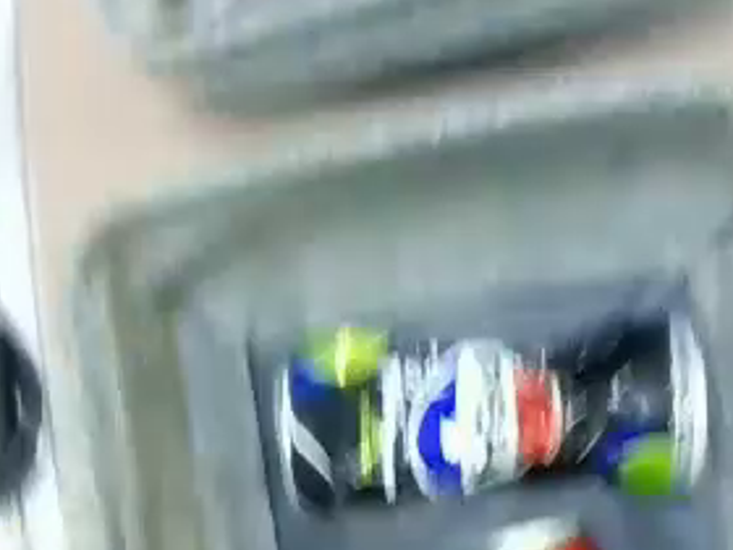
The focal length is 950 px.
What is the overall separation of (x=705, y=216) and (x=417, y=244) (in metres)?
0.099

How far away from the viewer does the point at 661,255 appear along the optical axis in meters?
0.311

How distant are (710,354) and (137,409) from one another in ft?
0.634

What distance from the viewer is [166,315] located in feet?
1.113

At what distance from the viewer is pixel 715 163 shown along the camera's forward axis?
29.3cm

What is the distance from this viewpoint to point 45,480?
542mm

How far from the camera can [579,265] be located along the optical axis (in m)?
0.319

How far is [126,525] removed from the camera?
0.286m

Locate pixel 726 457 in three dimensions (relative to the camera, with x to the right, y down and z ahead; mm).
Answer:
(122, 60, 301)

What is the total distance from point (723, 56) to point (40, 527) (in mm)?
455

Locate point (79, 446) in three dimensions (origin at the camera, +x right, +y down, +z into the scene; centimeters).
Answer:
(-8.9, 5.1, 28.0)

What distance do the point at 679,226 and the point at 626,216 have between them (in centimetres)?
1.8

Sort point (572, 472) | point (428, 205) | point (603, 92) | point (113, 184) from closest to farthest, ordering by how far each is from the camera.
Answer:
point (603, 92) < point (572, 472) < point (428, 205) < point (113, 184)

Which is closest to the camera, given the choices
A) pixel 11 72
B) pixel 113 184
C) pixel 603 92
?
pixel 603 92

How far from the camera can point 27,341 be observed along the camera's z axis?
0.555 m

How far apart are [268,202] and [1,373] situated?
12.28 inches

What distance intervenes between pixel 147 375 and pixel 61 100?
0.143 meters

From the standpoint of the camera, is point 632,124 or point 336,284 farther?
point 336,284

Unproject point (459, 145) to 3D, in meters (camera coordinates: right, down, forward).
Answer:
(0.026, -0.037, 0.268)

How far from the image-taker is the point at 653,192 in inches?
12.13

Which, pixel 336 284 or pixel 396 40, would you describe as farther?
pixel 336 284

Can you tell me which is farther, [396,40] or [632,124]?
[396,40]

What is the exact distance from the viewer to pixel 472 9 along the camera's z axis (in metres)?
0.283
